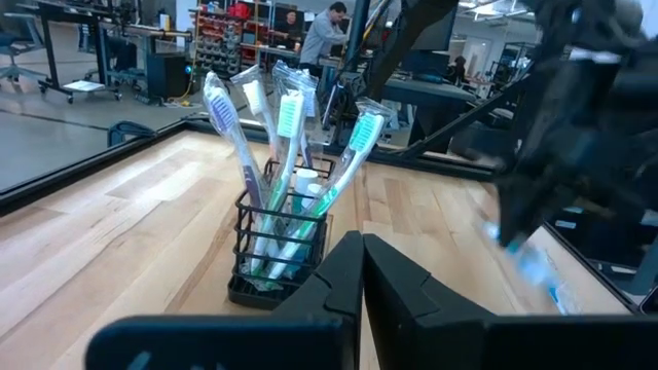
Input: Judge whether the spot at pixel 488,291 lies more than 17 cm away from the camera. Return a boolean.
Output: true
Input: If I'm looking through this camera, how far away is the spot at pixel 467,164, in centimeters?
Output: 76.7 cm
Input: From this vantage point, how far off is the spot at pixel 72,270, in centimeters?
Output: 30.8 cm
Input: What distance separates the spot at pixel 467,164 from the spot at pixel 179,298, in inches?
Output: 26.3 in
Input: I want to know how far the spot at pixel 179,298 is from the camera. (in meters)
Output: 0.301 m
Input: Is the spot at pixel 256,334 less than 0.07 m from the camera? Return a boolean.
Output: true
